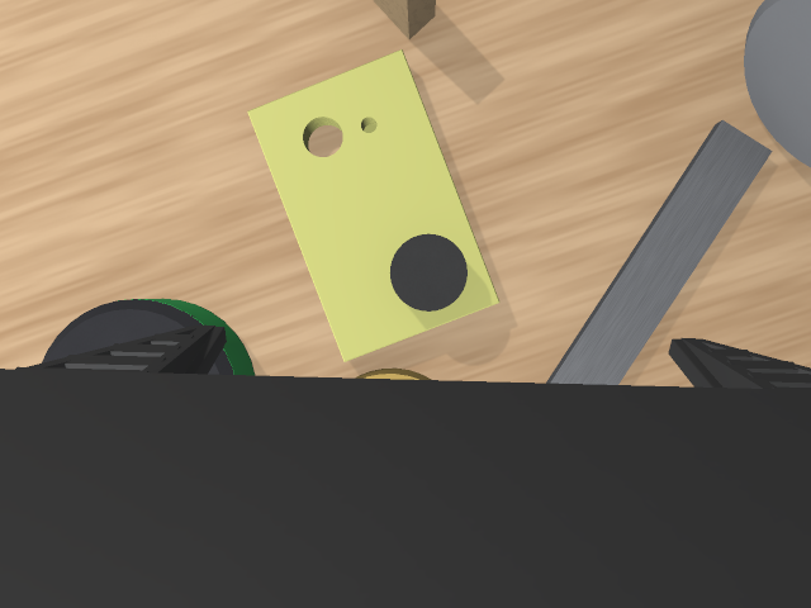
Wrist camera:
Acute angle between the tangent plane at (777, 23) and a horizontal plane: 90°
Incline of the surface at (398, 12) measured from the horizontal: 90°
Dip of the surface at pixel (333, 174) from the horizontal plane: 0°
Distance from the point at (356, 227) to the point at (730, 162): 16.6 cm
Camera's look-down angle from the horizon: 88°
